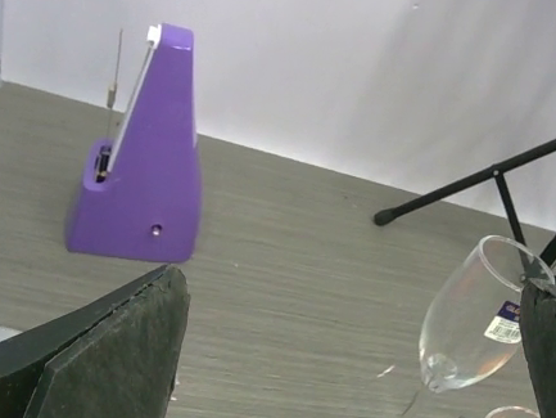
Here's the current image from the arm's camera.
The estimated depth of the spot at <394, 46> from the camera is 68 centimeters.
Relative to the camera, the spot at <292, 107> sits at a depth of 73 centimeters.
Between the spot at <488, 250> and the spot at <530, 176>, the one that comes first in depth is the spot at <488, 250>.
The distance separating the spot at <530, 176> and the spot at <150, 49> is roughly 60 centimeters.
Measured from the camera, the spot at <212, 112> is 74 centimeters away.
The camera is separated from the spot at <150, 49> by 44 centimeters.
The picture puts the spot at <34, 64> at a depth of 71 centimeters.
